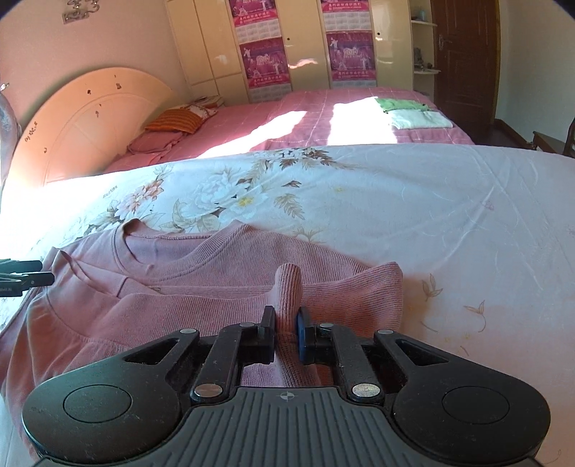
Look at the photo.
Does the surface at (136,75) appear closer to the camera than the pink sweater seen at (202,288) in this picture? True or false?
False.
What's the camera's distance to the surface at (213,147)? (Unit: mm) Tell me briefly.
From the viewpoint of this photo, the surface at (213,147) is 1243 mm away.
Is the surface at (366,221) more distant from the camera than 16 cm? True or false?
True.
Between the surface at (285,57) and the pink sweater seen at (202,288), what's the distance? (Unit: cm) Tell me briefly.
The surface at (285,57) and the pink sweater seen at (202,288) are 228.7 cm apart.
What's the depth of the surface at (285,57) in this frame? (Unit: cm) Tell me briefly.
Relative to the camera, the surface at (285,57) sits at a depth of 183.4 cm.
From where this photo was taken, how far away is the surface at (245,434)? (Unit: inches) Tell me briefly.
Looking through the camera, the surface at (245,434) is about 1.7 in away.
